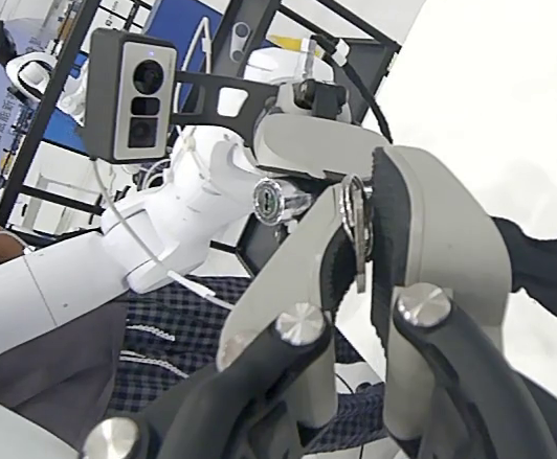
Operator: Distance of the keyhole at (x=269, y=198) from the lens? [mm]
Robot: About 272mm from the camera.
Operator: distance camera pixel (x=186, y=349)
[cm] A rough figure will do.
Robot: Pixel (x=186, y=349) sits about 104cm away.
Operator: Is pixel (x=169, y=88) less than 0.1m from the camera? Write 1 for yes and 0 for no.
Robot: 0
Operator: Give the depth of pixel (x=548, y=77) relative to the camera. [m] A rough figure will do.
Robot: It's about 0.58m away.
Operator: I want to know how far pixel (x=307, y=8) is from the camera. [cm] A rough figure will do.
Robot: Roughly 283cm from the viewpoint.
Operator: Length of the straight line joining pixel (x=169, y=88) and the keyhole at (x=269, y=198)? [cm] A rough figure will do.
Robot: roughly 8cm
